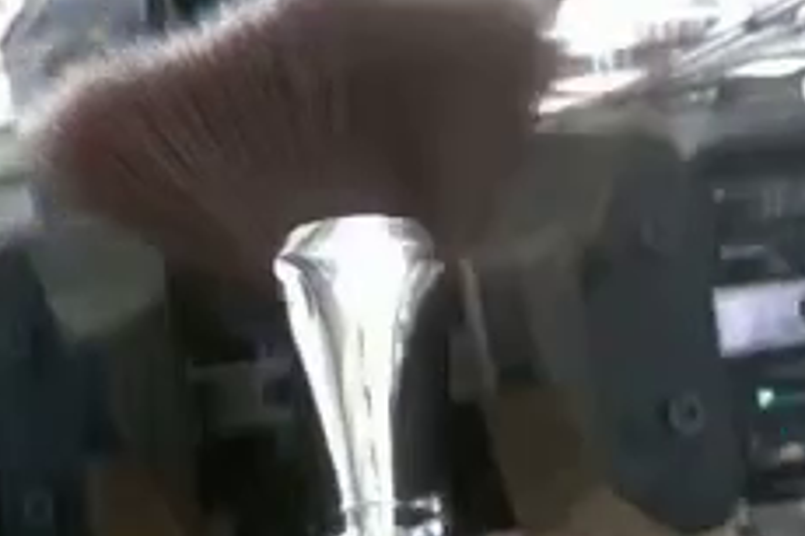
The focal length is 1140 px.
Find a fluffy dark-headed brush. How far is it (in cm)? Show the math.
Position in the image: (341, 99)
Endpoints: (36, 160), (548, 77)
Apparent size = sqrt((548 - 36)**2 + (160 - 77)**2) = 519 px
Physical size ~ 5.8 cm
Depth = focal length * physical size / apparent size = 1140 * 5.8 / 519 = 12.7 cm
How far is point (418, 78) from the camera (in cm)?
12.3
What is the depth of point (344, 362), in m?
0.114
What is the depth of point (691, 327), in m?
0.156
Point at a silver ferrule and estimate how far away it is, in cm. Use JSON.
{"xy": [358, 268], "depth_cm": 11.8}
